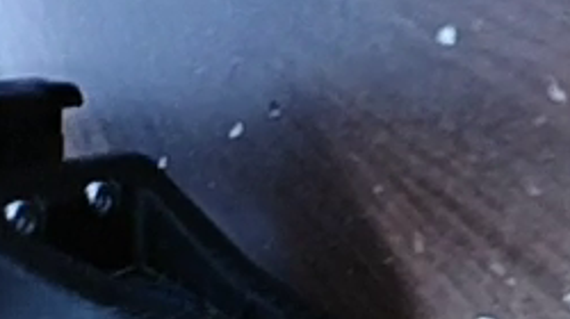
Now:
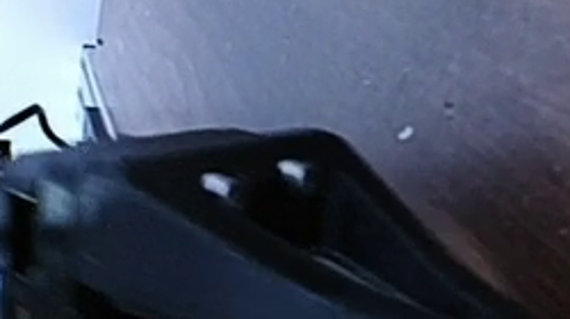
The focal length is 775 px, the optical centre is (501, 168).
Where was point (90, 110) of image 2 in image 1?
out of view
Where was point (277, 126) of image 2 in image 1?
[126, 108]
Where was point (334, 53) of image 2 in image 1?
[172, 35]
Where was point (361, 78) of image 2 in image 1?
[196, 65]
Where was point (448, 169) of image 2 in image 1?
[275, 175]
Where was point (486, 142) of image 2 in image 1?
[309, 150]
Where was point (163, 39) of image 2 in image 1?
[32, 3]
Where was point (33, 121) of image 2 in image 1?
out of view
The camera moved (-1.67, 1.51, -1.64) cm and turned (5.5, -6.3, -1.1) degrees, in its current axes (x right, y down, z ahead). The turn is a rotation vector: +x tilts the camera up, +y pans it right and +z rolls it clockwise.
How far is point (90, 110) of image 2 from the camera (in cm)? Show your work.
Same point in image 1: out of view, so can't triangulate
Estimated depth ≈ 60.3 cm
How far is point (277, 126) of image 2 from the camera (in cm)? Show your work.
Same point in image 1: (126, 108)
Lens distortion: too large to triangulate
Estimated depth ≈ 24.8 cm
